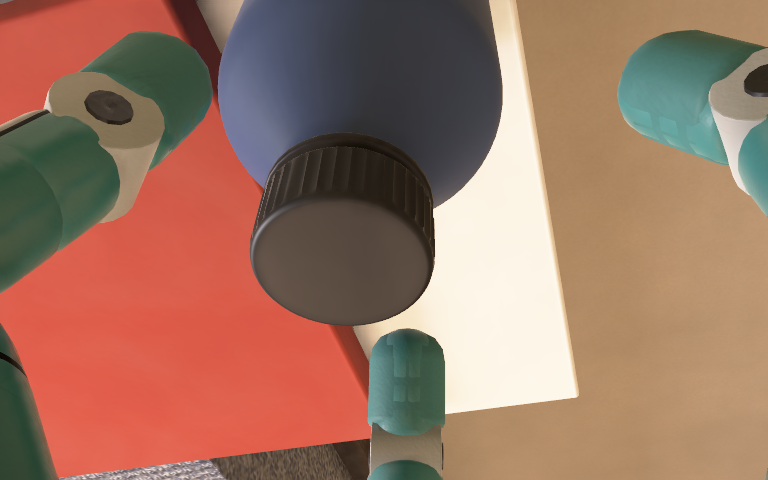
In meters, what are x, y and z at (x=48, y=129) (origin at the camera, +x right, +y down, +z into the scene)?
(-0.037, -0.012, 0.077)

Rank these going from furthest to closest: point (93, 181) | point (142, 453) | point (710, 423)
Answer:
point (710, 423)
point (142, 453)
point (93, 181)

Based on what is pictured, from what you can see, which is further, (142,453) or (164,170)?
(142,453)

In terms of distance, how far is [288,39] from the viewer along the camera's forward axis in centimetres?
11.8

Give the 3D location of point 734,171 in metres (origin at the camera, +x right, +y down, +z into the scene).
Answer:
(0.044, -0.009, 0.089)

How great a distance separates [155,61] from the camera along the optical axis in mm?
94

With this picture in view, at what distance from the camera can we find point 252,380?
29.6cm

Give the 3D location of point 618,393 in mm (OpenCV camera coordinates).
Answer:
(503, 329, 1513)

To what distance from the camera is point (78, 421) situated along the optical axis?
322 millimetres

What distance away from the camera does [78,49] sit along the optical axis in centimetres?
19.6

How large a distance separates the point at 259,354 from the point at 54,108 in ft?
0.699

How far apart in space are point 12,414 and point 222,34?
0.172 metres

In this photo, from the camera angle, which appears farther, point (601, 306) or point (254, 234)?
point (601, 306)

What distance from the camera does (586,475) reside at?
1744mm

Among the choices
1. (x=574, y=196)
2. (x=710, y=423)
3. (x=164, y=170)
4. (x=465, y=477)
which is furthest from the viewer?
(x=465, y=477)

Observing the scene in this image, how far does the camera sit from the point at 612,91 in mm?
1025

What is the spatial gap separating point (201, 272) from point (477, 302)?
10.9cm

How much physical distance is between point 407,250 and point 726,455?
5.982ft

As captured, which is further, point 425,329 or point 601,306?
point 601,306

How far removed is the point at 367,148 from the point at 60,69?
0.133 metres

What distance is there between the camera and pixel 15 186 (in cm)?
7.1

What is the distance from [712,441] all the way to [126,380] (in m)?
1.632

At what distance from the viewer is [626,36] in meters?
0.968
